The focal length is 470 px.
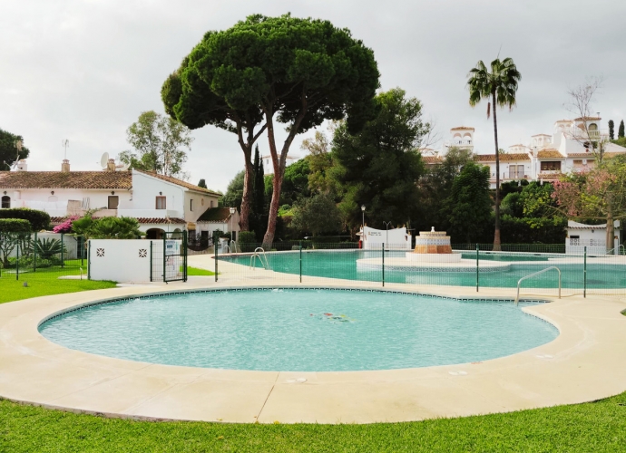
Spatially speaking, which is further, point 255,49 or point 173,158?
point 173,158

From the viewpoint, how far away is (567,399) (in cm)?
496

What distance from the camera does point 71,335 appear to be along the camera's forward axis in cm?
934

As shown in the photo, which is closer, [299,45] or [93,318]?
[93,318]

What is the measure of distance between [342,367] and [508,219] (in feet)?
119

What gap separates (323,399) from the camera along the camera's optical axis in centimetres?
495

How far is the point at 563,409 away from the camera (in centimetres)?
459

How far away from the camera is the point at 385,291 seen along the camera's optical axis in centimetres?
1506

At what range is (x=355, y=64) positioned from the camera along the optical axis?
1395 inches

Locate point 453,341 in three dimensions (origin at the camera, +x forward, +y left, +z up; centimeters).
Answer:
(917, -276, -226)

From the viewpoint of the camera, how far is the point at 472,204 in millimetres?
38938

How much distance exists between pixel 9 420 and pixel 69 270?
18.1 m

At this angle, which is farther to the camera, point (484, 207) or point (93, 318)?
point (484, 207)

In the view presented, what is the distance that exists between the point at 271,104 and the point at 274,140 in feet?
9.17

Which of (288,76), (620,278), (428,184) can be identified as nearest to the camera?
(620,278)

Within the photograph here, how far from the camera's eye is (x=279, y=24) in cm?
3425

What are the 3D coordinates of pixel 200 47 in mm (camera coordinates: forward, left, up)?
(33969, 8244, 13077)

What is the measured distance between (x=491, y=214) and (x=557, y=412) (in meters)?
37.7

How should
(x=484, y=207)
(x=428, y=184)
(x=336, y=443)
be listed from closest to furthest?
(x=336, y=443)
(x=484, y=207)
(x=428, y=184)

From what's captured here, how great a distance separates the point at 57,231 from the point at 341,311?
24762 millimetres

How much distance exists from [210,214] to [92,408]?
39731 millimetres

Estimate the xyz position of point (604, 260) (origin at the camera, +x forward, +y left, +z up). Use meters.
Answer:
(25.23, -15.81, -1.84)

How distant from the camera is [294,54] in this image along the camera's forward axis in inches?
1282
